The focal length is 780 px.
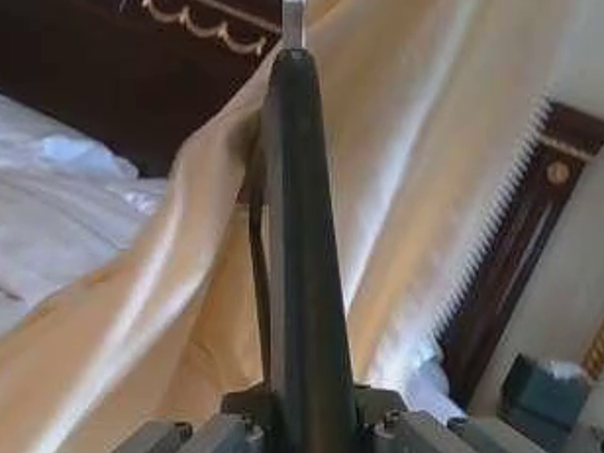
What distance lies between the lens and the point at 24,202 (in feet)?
3.21

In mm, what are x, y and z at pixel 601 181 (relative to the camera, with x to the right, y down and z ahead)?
(663, -100, 1747)

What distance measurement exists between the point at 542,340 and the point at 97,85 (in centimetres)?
125.5

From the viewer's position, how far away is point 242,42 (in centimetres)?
188.4

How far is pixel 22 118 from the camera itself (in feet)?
5.79

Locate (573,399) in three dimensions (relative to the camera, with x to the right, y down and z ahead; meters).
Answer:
(0.523, 0.333, 1.513)

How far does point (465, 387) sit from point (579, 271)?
0.36 meters

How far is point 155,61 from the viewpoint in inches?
76.33

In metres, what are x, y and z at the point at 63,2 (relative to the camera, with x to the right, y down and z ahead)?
(-0.626, -0.588, 1.999)

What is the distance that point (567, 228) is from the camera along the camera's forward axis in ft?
5.74

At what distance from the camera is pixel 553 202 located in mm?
1711

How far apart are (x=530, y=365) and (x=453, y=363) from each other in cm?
23.5

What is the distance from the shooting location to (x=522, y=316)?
1760 mm

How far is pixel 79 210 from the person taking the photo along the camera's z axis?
1.06m

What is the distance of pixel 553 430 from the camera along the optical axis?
57.60 inches
